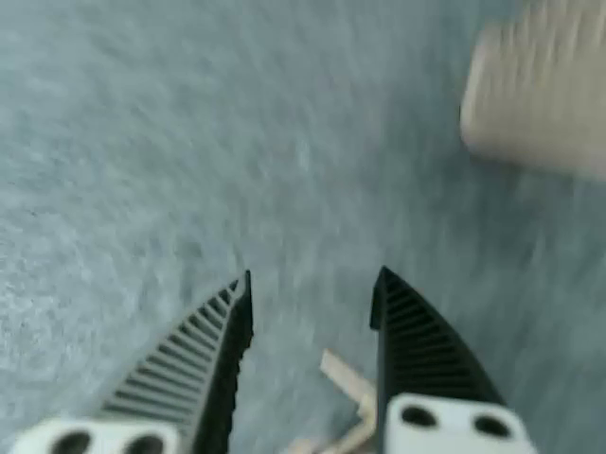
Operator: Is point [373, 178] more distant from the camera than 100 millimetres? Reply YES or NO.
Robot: YES.
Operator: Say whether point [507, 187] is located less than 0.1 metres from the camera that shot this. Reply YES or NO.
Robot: NO.
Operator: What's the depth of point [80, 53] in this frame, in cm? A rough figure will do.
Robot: 23
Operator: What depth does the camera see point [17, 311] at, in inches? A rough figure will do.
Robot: 10
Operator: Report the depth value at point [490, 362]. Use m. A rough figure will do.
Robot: 0.26
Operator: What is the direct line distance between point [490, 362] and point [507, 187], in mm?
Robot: 106
